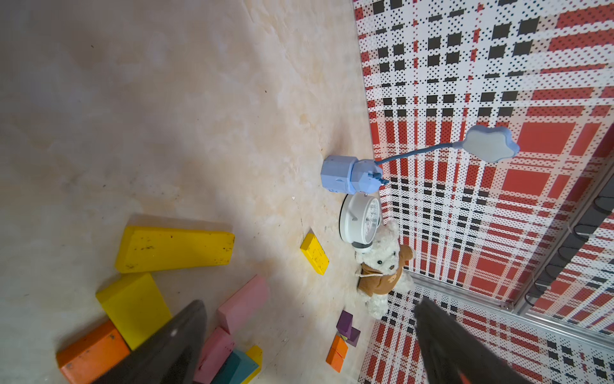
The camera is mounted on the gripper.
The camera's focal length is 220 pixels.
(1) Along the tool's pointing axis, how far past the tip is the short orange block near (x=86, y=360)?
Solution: 17 millimeters.
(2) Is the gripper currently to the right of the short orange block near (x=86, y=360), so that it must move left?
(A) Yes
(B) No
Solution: (A)
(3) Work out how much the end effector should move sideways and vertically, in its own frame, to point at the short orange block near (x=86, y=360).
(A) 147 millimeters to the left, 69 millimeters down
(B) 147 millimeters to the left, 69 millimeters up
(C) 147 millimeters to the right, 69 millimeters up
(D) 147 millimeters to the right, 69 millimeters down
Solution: (A)
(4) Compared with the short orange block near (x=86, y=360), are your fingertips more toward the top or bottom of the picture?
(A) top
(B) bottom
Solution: (A)
